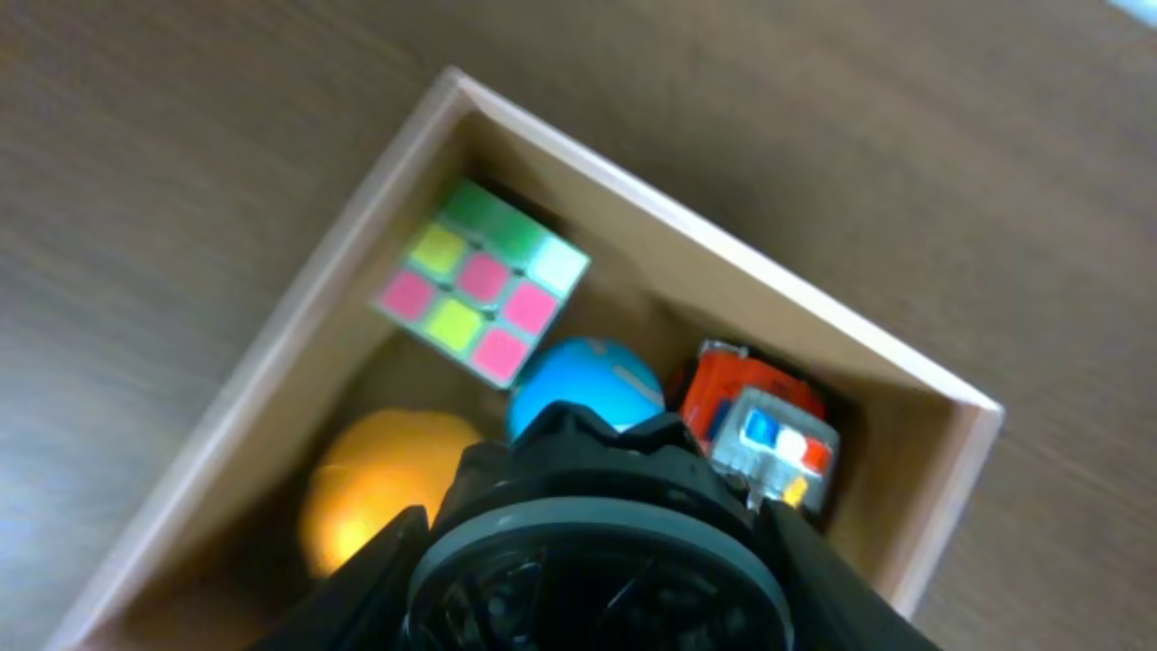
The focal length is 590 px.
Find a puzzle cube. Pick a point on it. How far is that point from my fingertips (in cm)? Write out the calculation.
Where the fingertips would meet: pixel (572, 538), depth ≈ 9.5 cm
Puzzle cube: pixel (481, 281), depth ≈ 22.9 cm
Ahead = object depth − fingertip depth = 22.9 − 9.5 = 13.4 cm
Right of the fingertips ≈ -3.5 cm
Down from the fingertips ≈ -5.1 cm
Distance = √(ahead² + right² + down²) = √(13.4² + (-3.5)² + (-5.1)²) = 14.8 cm
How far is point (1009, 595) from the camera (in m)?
0.282
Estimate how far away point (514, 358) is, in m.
0.230
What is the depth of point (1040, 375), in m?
0.301
